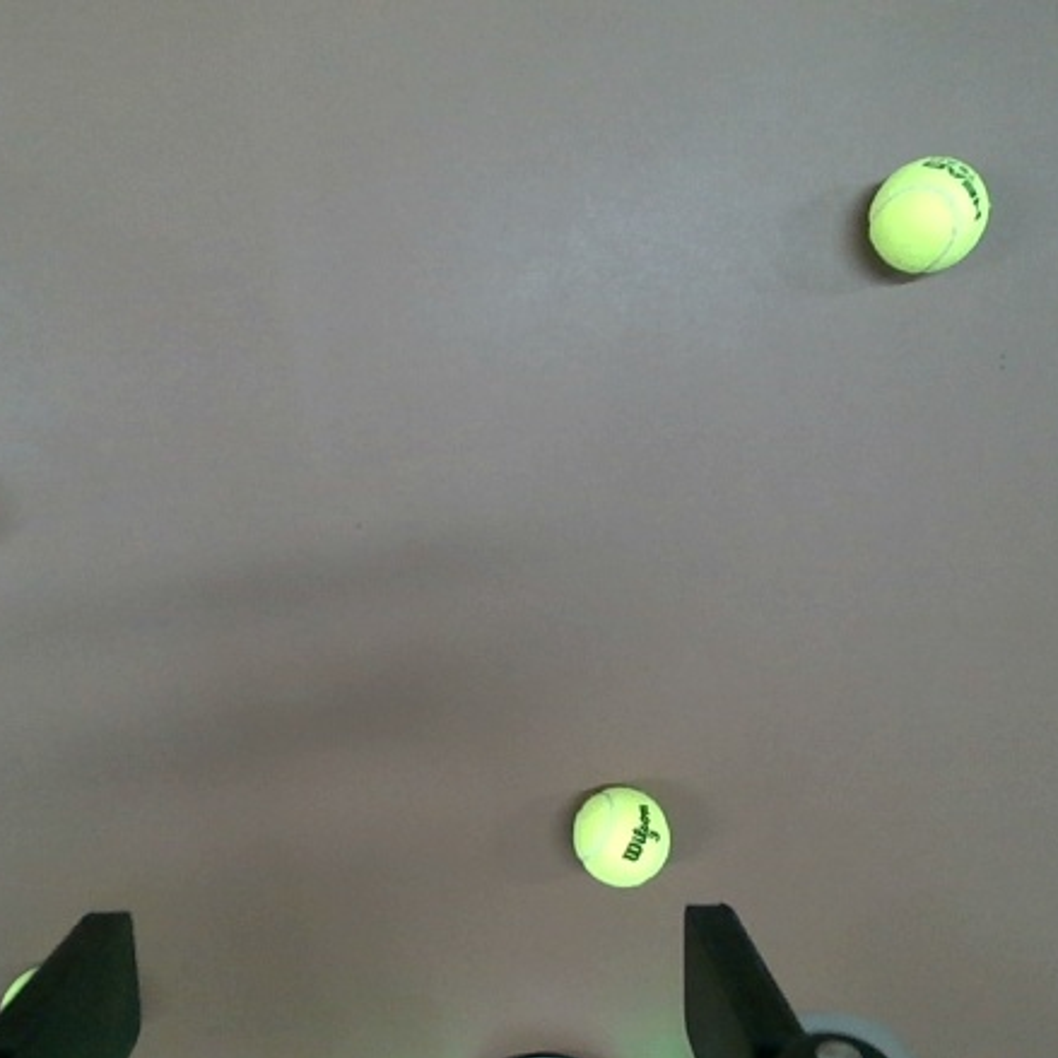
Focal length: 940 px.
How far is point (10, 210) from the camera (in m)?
0.620
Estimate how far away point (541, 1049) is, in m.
0.750
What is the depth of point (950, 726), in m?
0.678
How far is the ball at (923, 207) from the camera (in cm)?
57.4
